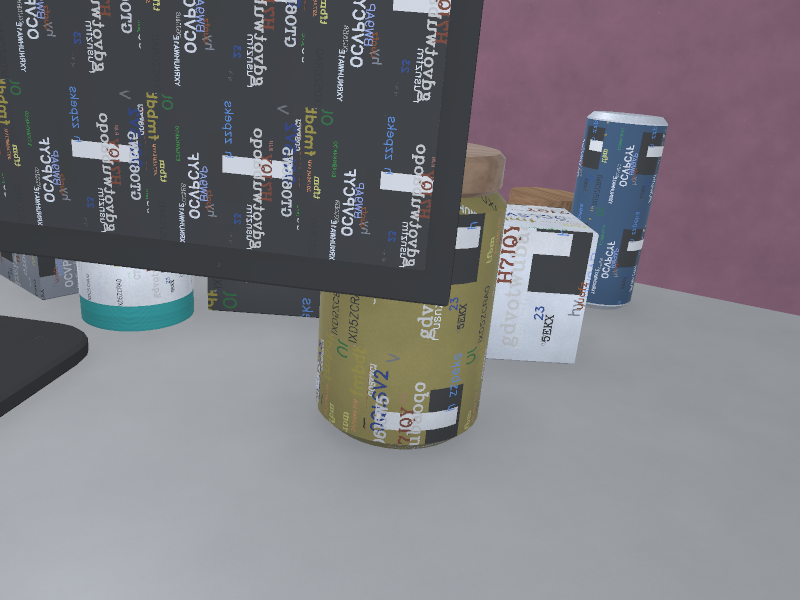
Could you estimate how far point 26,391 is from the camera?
0.279 m

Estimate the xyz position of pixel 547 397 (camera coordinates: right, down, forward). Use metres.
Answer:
(0.075, 0.049, 0.325)

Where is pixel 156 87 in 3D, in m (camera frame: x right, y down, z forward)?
(-0.077, -0.067, 0.203)

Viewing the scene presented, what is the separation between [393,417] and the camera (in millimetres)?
258

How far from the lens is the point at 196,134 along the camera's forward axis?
0.206 m

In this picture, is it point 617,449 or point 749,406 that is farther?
point 749,406

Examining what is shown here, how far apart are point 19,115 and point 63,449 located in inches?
4.92

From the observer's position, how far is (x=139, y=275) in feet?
1.149

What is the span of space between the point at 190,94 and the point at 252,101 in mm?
20

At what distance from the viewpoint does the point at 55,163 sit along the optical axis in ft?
0.708

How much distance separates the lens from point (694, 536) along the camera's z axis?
9.14 inches

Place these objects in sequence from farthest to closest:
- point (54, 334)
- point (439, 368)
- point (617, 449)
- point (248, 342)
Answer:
point (248, 342) → point (54, 334) → point (617, 449) → point (439, 368)

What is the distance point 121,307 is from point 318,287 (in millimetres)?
185

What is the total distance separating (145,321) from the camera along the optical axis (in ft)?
1.182

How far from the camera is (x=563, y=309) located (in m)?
0.355

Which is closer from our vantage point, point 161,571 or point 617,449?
point 161,571

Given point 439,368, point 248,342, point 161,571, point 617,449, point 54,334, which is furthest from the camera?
point 248,342

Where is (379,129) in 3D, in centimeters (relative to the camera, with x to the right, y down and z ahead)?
(-0.6, -5.2, 19.8)

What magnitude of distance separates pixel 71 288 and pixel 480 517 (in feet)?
0.992

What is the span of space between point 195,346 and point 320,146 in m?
0.185

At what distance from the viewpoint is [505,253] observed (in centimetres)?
34.3

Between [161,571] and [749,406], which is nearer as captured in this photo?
[161,571]

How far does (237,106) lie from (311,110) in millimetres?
24
